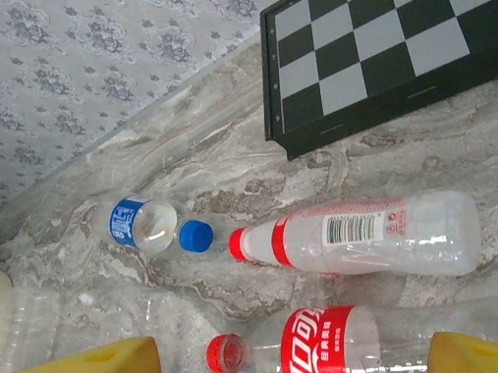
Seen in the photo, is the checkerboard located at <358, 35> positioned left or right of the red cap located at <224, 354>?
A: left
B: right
B: right
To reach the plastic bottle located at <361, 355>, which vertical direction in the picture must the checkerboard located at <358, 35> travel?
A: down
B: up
A: down
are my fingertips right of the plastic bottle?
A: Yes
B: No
B: No
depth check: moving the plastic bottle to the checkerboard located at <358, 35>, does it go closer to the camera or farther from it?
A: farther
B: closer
A: farther
